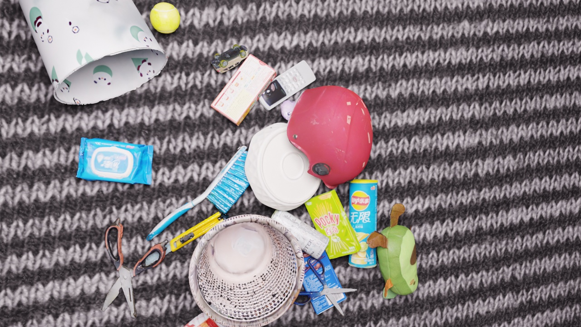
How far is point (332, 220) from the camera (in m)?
0.987
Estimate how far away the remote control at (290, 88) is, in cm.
100.8
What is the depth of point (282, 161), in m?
0.938
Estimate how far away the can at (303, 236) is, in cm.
98.4
